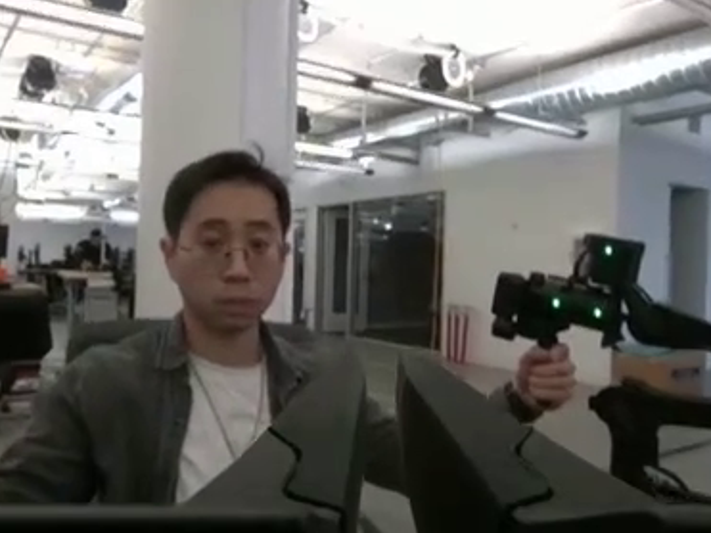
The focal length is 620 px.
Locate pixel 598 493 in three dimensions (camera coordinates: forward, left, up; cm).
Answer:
(6.2, -2.4, -2.2)

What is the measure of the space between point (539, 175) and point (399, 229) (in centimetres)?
136.1

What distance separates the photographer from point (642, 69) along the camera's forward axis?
4.516m

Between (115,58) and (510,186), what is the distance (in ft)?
11.649

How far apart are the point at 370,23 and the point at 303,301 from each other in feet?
8.927

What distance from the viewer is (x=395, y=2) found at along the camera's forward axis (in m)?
4.160

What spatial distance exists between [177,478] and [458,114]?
16.661 feet

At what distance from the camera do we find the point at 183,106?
110.84 inches

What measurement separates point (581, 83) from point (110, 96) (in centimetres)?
381.0

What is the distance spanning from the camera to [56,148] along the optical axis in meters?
5.382

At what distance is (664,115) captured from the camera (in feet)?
17.621

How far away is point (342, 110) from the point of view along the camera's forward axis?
19.253ft

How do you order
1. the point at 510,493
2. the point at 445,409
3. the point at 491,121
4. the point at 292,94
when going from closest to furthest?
the point at 510,493 → the point at 445,409 → the point at 292,94 → the point at 491,121

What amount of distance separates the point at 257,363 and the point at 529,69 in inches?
187.92

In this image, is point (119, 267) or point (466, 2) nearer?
point (466, 2)

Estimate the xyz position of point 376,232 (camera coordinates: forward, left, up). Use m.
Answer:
(6.048, -0.197, 0.324)

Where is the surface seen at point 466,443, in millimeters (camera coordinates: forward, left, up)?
(75, -13, -21)

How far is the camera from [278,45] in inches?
119.24

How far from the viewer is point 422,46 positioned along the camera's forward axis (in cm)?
485.2

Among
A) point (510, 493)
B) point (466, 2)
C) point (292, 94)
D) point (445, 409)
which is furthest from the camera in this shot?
point (466, 2)

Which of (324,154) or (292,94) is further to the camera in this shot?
(324,154)

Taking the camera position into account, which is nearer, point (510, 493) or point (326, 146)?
point (510, 493)

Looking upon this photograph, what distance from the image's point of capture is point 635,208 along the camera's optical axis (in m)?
5.394
